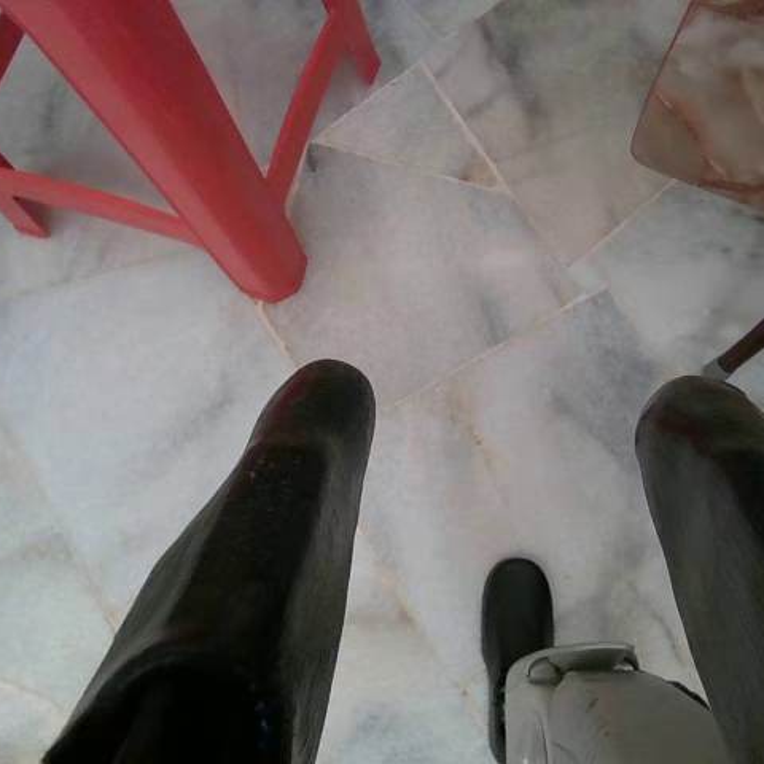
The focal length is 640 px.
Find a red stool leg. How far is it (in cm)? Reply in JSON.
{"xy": [128, 56], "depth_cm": 38.9}
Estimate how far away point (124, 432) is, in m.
0.675
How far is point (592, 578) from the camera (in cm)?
64.8
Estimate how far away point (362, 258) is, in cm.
71.7
